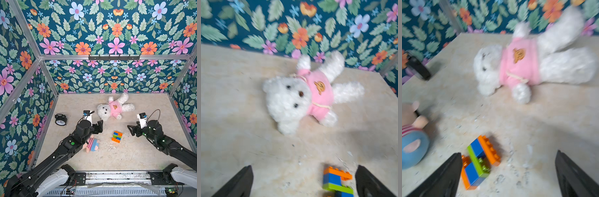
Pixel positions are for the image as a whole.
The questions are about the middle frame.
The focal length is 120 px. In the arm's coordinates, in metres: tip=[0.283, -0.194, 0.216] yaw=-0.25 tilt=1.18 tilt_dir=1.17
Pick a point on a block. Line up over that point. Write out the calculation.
Block: at (338, 188)
Where the gripper would land: (271, 194)
Offset right in the image ≈ 0.144 m
Offset up in the image ≈ 0.011 m
Image right, in the arm's axes = (cos(yaw), sin(yaw)) = (cos(-0.25), sin(-0.25)) = (0.969, -0.247)
Image up, in the arm's axes = (-sin(yaw), cos(yaw)) = (0.247, 0.969)
Move = offset right × image right + offset up × image up = 0.144 × (0.969, -0.247) + 0.011 × (0.247, 0.969) = (0.142, -0.025) m
New position = tip + move = (0.283, -0.194) + (0.142, -0.025) = (0.425, -0.219) m
Distance to move = √(0.142² + (-0.025)²) = 0.144 m
Lined up to begin with (within 0.02 m)? 0.144 ≥ 0.02, so no
